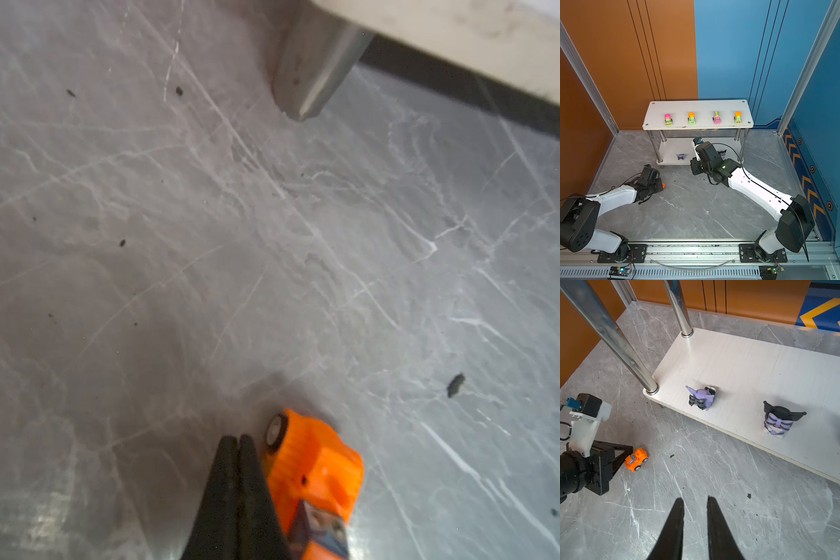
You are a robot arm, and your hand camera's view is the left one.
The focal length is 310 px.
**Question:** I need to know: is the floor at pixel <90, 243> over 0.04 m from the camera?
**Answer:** yes

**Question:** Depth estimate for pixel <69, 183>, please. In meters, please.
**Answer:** around 0.097 m

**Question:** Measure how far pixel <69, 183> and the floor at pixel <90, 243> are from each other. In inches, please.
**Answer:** around 0.8 in

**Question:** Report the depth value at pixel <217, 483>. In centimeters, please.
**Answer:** around 7.2 cm

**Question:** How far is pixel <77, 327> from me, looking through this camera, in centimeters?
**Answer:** around 9.5 cm

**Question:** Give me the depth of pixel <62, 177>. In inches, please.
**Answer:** around 3.8 in

